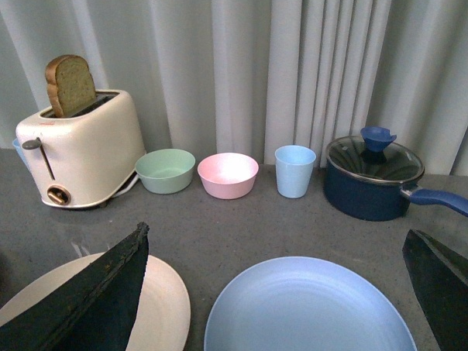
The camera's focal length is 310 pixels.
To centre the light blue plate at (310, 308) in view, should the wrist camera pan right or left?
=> right
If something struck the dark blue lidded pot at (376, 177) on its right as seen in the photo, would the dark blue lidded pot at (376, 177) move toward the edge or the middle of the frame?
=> the middle
